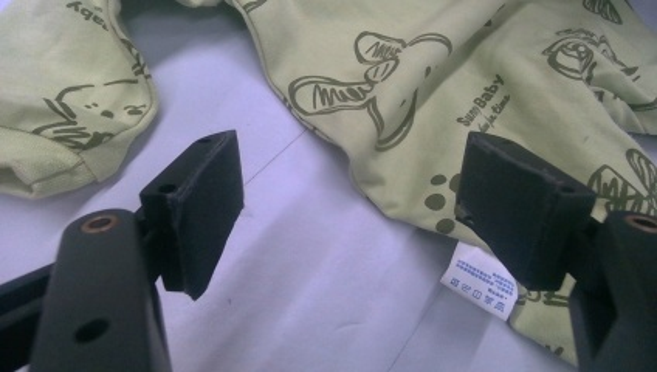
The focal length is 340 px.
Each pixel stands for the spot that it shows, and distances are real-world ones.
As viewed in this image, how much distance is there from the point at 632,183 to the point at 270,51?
17.3 centimetres

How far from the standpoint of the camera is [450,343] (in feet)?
0.44

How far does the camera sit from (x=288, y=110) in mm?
167

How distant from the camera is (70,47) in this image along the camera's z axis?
16.4cm

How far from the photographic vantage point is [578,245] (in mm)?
74

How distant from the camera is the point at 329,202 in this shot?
15.1 cm

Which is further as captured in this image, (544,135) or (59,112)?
(544,135)

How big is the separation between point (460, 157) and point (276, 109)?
0.09 meters

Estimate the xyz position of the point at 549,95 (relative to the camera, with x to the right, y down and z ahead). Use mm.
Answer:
(104, -43, 157)

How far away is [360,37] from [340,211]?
105mm

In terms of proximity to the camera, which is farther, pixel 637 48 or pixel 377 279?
pixel 637 48

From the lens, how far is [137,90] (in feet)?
0.52

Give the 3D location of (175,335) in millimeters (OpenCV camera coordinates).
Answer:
(-55, 54, 121)

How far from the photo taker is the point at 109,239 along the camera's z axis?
6.8 cm

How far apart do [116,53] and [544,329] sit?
0.750 ft

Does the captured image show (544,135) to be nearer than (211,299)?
No

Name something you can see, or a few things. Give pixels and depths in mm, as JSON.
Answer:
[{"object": "white care label", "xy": [482, 281], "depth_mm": 132}]

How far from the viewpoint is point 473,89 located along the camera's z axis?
18.0 cm
